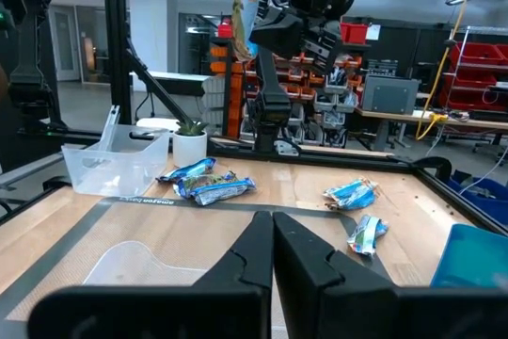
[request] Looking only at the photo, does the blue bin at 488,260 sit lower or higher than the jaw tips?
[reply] lower
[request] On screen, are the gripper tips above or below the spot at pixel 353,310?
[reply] above
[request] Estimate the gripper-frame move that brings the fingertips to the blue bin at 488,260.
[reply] right 0.282 metres; down 0.171 metres; forward 0.204 metres
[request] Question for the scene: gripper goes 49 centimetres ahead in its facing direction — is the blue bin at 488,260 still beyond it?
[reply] no
